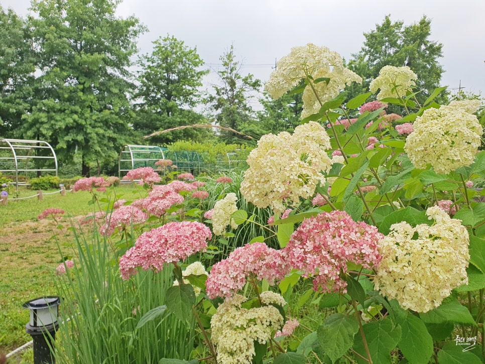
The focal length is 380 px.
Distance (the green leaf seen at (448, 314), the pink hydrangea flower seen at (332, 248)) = 31.7 cm
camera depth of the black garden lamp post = 176.4 cm
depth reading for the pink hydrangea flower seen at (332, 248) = 68.2 cm
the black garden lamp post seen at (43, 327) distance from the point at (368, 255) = 167.3 cm
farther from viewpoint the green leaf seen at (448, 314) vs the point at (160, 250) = The point at (160, 250)
